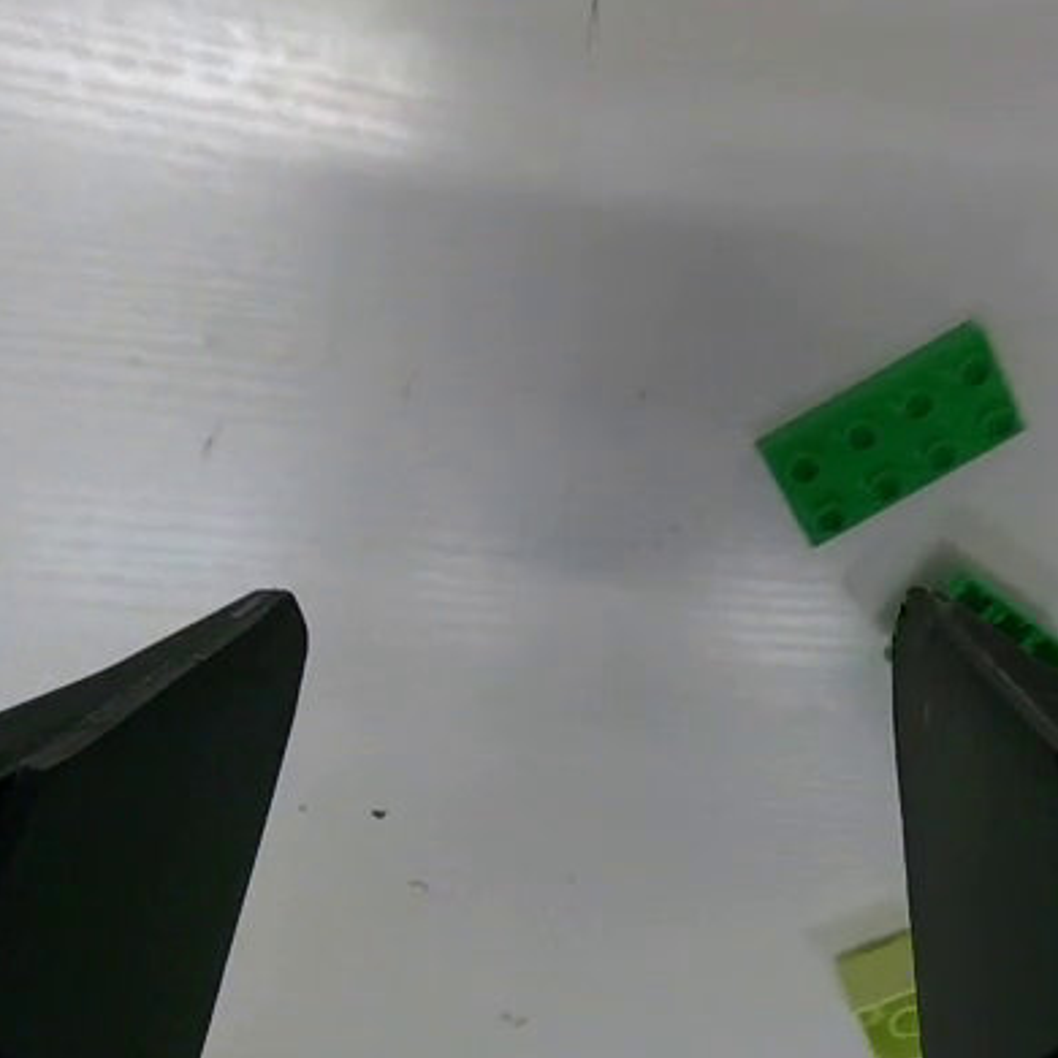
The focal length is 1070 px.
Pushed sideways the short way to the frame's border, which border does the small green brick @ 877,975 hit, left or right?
right
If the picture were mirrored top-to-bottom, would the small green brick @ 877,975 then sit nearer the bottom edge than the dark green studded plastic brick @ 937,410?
no
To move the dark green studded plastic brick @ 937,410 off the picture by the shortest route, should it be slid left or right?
right
